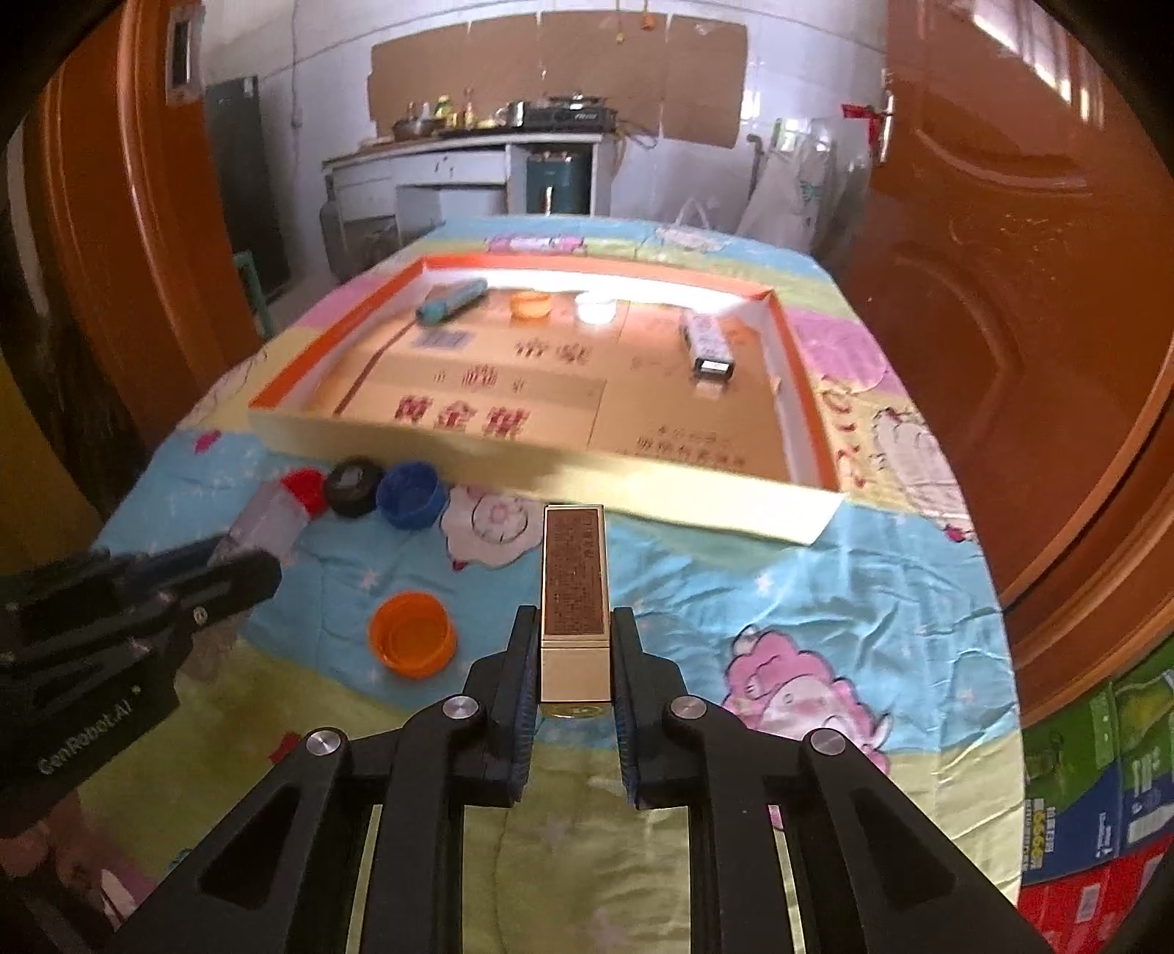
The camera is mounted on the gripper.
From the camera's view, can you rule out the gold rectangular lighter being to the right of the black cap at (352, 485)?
no

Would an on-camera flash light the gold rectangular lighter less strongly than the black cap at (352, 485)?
no

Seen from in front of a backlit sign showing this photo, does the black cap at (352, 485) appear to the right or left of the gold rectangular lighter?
left

